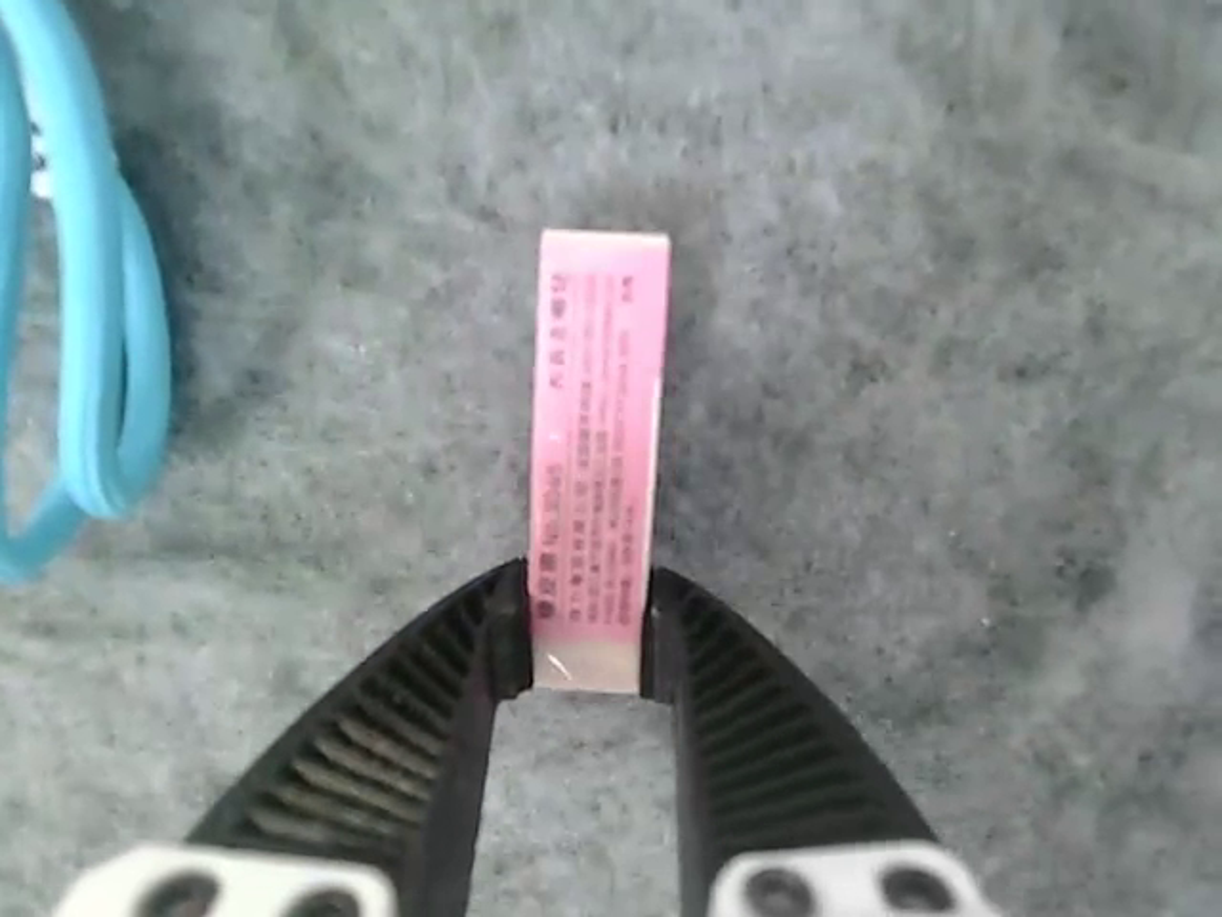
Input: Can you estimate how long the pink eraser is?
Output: Roughly 62 mm.
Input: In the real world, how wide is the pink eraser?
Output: Roughly 17 mm.
